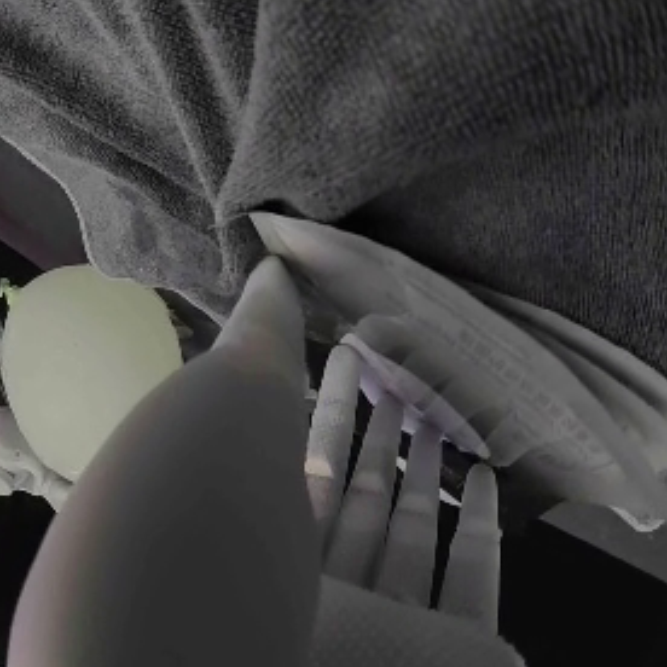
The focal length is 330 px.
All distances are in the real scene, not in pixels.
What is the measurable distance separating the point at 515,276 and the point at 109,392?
0.250m

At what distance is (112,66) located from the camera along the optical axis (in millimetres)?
69

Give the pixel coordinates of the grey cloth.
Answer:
[387,47]

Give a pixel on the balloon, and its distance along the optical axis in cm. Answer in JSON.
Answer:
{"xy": [93, 368], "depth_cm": 19.8}

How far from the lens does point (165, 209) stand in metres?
0.114

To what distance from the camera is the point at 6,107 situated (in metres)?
0.071

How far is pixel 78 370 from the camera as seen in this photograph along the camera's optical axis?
19.2 centimetres

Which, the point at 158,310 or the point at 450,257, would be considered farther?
the point at 158,310

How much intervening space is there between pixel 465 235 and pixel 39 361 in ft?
0.873

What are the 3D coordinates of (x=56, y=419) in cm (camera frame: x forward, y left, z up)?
(18.5, 20.7, -4.6)

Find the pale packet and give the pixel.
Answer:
(494, 380)

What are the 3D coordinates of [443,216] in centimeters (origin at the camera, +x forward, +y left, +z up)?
(8.0, -2.7, 2.3)

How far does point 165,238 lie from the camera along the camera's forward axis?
5.70 inches

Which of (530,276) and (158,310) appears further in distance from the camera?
(158,310)

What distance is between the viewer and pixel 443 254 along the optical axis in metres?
0.087

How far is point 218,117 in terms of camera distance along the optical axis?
0.077 m

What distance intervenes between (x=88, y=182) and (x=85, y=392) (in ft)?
0.444

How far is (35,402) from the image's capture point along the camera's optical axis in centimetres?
17.6
